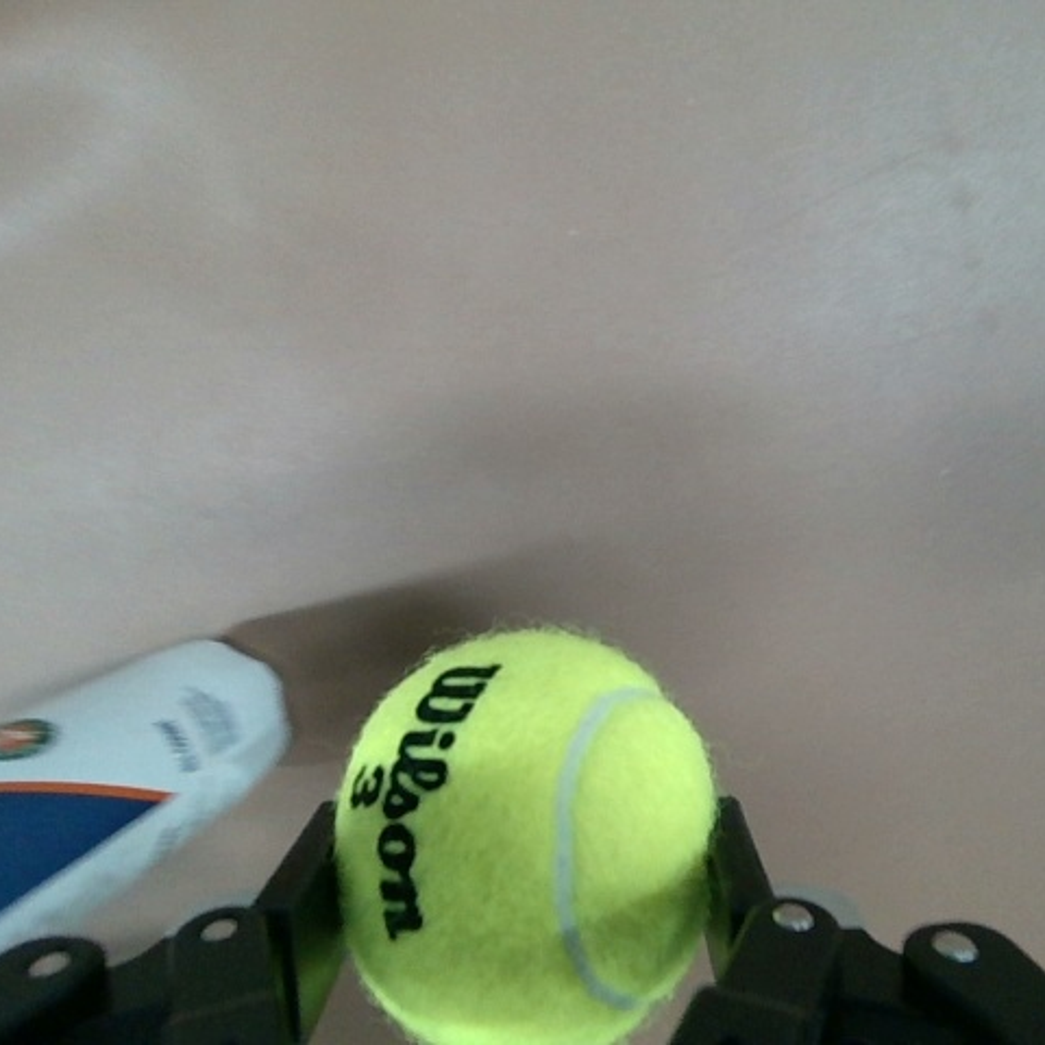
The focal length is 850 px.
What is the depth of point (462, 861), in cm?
11.4
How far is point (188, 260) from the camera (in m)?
0.36
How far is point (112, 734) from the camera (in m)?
0.29
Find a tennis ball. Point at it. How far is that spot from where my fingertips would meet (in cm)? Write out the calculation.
Where the fingertips would meet: at (529, 832), depth ≈ 16.4 cm
Tennis ball: at (527, 800), depth ≈ 11.7 cm
Ahead = object depth − fingertip depth = 11.7 − 16.4 = -4.7 cm
Right of the fingertips ≈ 0.3 cm
Down from the fingertips ≈ -2.2 cm
Total distance = √(ahead² + right² + down²) = √((-4.7)² + 0.3² + (-2.2)²) = 5.2 cm
